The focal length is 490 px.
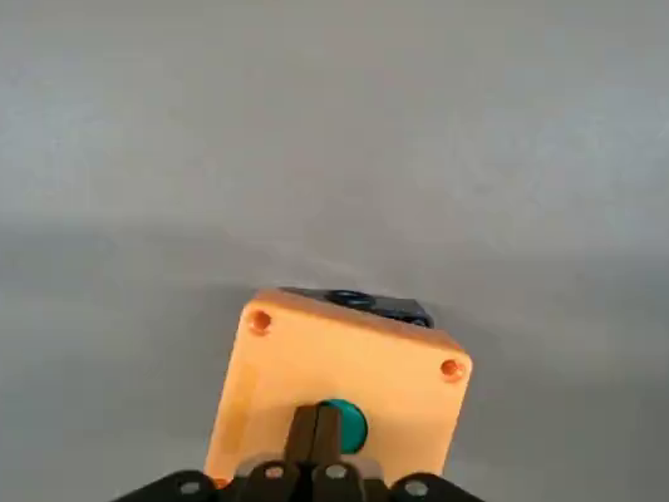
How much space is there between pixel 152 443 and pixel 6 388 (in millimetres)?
76

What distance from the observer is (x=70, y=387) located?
0.24 m

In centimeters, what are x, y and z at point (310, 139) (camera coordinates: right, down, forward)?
(-1.1, -5.0, 22.5)

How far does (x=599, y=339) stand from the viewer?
0.23m

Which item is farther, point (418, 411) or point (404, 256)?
point (404, 256)

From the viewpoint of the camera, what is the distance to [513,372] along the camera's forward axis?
0.23m

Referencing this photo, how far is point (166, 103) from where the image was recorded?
224mm

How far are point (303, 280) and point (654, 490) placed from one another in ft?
0.68

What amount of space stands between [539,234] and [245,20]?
0.17m

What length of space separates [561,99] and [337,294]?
5.32 inches

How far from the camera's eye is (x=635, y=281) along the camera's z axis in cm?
22.8

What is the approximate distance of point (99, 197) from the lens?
229 millimetres

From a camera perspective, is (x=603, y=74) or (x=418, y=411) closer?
(x=418, y=411)

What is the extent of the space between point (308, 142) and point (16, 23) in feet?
0.46

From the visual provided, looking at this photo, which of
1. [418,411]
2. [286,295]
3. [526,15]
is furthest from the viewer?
[526,15]

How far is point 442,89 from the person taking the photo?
0.727 ft

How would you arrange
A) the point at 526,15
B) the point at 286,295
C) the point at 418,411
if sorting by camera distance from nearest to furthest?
1. the point at 418,411
2. the point at 286,295
3. the point at 526,15

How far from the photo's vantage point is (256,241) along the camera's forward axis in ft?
0.75

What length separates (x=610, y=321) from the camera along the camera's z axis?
229 millimetres

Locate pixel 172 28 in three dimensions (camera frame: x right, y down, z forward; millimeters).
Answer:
(-72, -99, 222)

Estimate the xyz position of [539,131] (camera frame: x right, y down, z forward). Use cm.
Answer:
(9.4, -5.5, 22.2)

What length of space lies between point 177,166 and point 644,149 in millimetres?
215

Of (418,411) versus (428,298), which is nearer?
(418,411)
